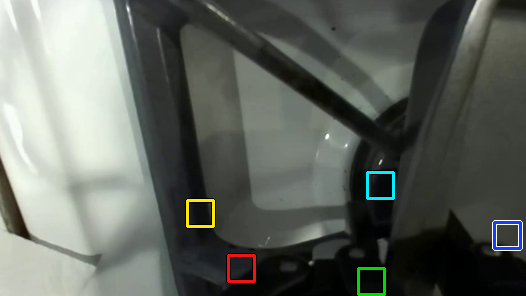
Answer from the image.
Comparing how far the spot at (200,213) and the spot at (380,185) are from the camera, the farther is the spot at (380,185).
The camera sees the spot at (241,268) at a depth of 18.1cm.
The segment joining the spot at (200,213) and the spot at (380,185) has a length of 8.6cm.
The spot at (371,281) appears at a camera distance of 10.5cm.
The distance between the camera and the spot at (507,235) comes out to 21.2cm.
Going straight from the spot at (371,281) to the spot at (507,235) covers 14.1cm.
